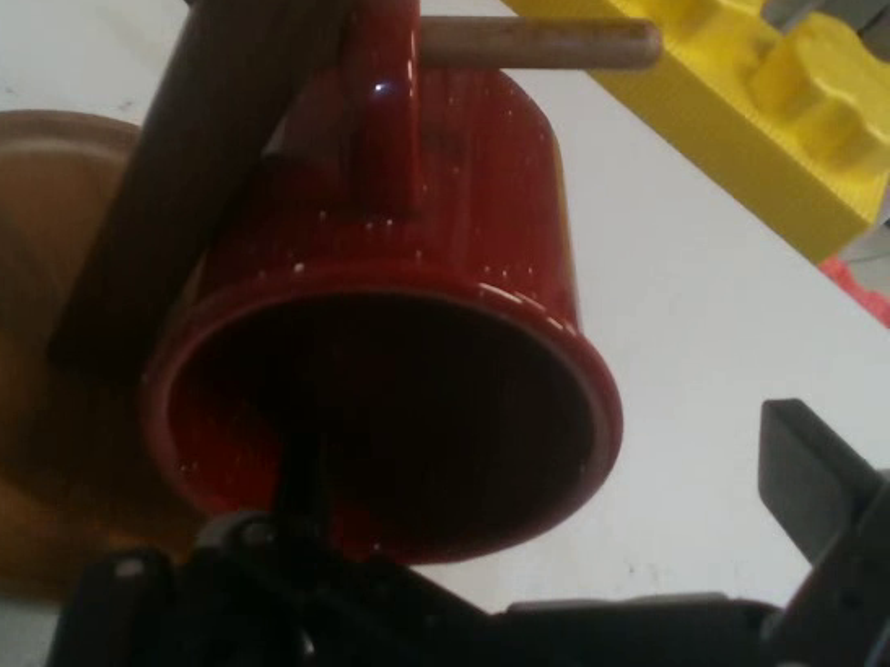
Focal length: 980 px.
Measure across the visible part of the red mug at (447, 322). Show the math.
True size ≈ 8.9 cm
Edges: (238, 200), (620, 423)
Apparent size = √((620 - 238)² + (423 - 200)²) = 442 px
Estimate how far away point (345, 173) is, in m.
0.19
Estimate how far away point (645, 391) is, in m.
0.38
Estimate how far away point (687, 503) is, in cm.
35.7
